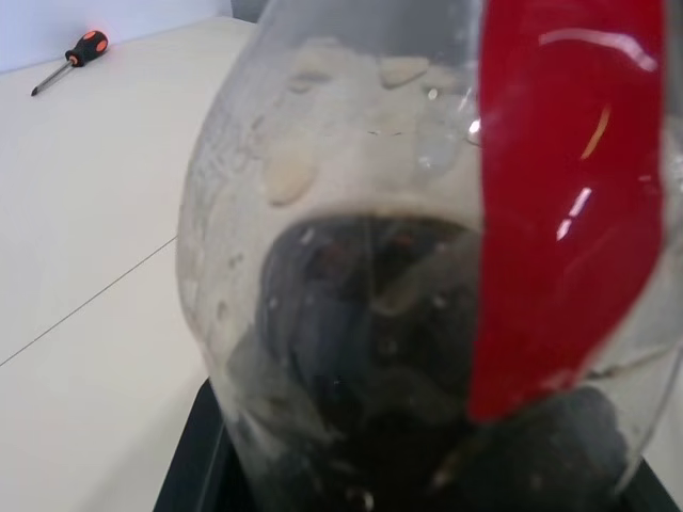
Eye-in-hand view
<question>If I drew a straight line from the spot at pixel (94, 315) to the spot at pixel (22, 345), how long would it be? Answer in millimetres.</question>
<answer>35 millimetres.</answer>
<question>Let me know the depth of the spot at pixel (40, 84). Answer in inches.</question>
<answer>19.1 inches.</answer>
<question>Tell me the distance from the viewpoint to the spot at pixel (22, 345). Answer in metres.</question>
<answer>0.213 metres.</answer>
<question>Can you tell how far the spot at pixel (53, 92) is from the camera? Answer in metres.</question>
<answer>0.475 metres.</answer>
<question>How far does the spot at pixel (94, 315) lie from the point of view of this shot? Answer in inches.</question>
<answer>9.0 inches.</answer>
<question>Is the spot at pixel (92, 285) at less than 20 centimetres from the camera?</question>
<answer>Nope.</answer>
